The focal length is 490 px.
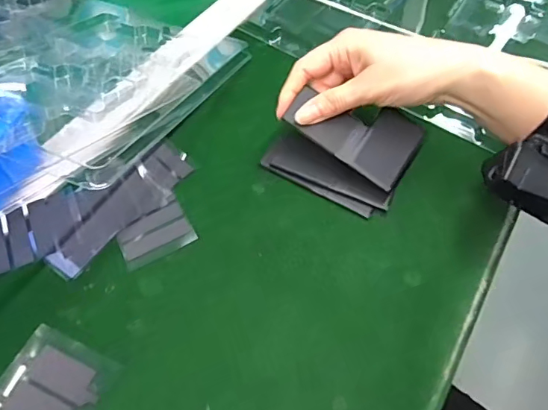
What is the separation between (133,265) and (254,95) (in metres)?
0.176

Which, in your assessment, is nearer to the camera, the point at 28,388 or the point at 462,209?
the point at 28,388

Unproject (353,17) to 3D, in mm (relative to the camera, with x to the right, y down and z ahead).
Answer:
(82, -194, 477)

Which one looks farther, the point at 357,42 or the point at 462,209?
the point at 462,209

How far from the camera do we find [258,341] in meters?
0.322

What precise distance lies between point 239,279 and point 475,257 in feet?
0.554

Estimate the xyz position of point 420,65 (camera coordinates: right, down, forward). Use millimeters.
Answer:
(99, -94, 313)

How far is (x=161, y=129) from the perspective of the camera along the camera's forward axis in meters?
0.409

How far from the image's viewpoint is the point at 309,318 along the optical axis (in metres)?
0.327

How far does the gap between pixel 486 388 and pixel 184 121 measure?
0.520 meters

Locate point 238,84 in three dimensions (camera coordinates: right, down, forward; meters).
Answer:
(-0.032, -0.111, 0.435)

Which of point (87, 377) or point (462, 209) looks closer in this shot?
point (87, 377)

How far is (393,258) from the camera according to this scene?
348 mm

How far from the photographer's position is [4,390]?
1.002 feet

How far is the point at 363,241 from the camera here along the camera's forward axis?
0.355 m

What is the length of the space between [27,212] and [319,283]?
0.717 ft

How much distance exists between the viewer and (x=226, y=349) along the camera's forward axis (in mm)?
321

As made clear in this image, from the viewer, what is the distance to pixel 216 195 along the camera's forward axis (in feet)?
1.229

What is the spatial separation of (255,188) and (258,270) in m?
0.067

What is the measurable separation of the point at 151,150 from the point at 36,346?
0.159m

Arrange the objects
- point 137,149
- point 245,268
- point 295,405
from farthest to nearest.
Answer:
1. point 137,149
2. point 245,268
3. point 295,405

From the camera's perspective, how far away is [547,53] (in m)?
0.467

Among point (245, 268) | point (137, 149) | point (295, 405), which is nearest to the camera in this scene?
point (295, 405)
